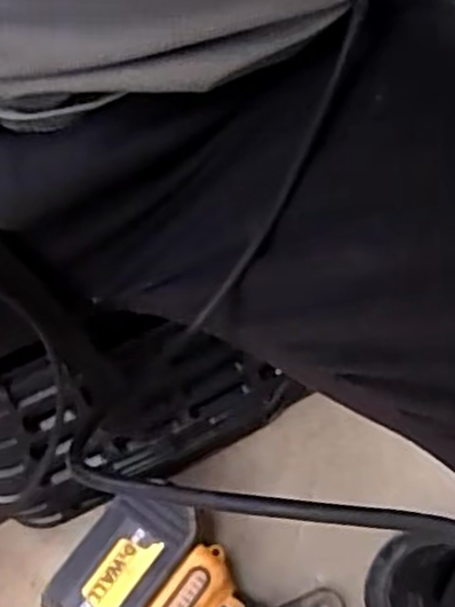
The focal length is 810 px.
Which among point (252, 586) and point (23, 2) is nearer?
point (23, 2)

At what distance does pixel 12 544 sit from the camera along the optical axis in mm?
653

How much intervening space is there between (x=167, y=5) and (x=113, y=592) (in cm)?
40.9

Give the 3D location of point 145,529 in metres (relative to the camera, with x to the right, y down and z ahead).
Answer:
(-0.057, 0.159, 0.568)

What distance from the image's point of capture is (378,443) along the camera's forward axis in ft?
2.108

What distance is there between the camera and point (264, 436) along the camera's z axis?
2.187 ft

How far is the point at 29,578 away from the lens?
0.644 metres

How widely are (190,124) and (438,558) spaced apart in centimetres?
33.8

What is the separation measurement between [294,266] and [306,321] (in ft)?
0.073

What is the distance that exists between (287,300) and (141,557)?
30.7 centimetres

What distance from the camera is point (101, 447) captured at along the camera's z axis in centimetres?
56.4

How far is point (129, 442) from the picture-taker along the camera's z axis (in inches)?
21.97

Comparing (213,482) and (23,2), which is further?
(213,482)

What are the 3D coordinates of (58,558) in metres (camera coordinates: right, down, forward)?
(-0.134, 0.204, 0.650)

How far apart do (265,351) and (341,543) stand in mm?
327

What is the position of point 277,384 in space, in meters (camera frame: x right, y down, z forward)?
(0.037, 0.060, 0.598)

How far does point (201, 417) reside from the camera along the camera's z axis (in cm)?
58.3

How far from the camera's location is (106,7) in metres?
0.283

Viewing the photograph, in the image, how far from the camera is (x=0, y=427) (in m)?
0.507

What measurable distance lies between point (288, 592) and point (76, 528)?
0.180 meters
